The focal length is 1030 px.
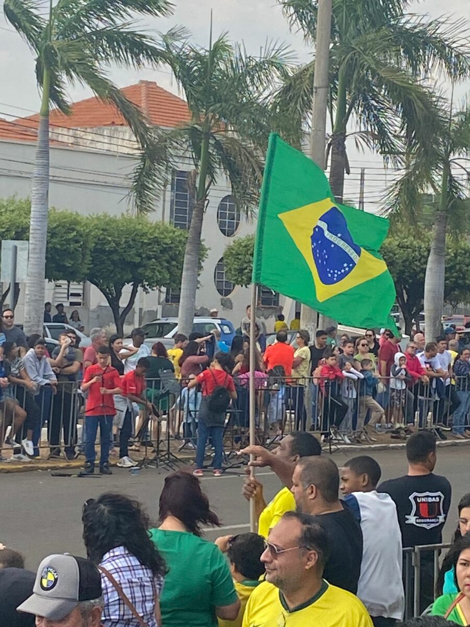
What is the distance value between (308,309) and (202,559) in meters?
14.6

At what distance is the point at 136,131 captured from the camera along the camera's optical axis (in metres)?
20.0

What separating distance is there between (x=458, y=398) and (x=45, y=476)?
7739 millimetres

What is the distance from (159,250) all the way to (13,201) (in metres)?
5.68

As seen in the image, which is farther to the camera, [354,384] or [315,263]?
[354,384]

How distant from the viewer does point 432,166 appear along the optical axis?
72.5 feet

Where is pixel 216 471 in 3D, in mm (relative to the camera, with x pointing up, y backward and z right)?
(-2046, -13336, -241)

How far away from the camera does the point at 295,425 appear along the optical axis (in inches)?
613

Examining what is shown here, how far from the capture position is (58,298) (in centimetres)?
4259

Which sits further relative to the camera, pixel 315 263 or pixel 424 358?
pixel 424 358

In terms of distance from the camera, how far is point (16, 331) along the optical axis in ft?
47.2

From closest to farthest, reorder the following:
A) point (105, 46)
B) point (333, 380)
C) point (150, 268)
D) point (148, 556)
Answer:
point (148, 556) < point (333, 380) < point (105, 46) < point (150, 268)

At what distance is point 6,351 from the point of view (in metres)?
12.9

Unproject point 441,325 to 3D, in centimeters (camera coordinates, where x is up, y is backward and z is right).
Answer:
(-31, -2608, 524)

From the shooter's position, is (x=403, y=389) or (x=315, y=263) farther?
(x=403, y=389)

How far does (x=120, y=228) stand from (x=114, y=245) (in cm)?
103

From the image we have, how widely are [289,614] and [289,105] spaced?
57.8 feet

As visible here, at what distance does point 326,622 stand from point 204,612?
0.92m

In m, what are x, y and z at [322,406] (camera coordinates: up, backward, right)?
(-1.42, -15.74, 1.34)

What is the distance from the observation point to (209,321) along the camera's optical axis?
2812 centimetres

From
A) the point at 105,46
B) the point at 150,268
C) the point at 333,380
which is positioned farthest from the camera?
the point at 150,268

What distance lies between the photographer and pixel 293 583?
3891mm

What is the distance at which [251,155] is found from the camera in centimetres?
2156
